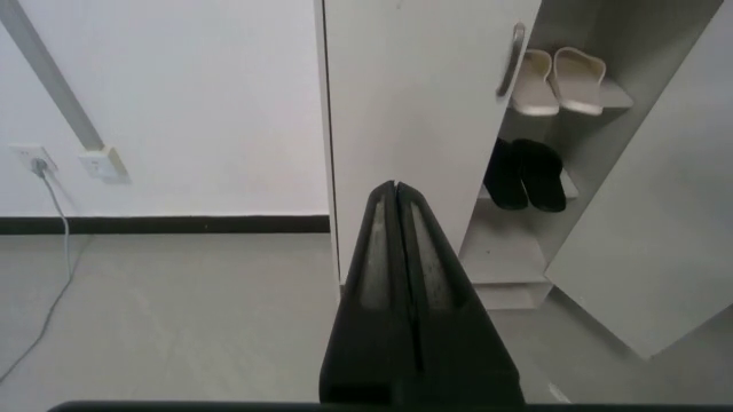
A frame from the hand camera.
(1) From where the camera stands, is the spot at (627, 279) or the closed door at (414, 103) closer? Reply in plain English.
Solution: The closed door at (414, 103) is closest.
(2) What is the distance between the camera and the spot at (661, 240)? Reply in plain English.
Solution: Maybe 56.9 cm.
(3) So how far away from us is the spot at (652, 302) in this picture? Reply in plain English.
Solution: The depth is 62.0 cm.
